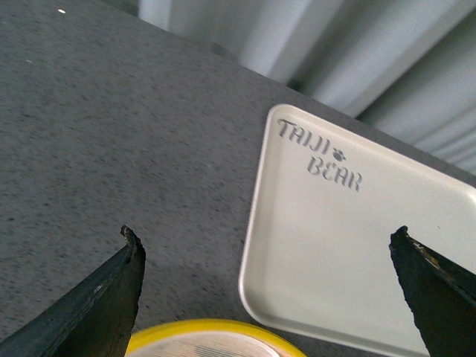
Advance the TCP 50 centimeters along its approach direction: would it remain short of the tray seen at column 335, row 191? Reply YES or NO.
NO
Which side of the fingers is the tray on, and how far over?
11.9 centimeters right, roughly.
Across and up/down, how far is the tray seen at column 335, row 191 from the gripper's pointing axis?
It's 11.9 centimeters right and 13.4 centimeters down.
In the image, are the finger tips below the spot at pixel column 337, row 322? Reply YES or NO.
NO.
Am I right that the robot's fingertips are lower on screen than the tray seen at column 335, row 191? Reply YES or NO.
YES.
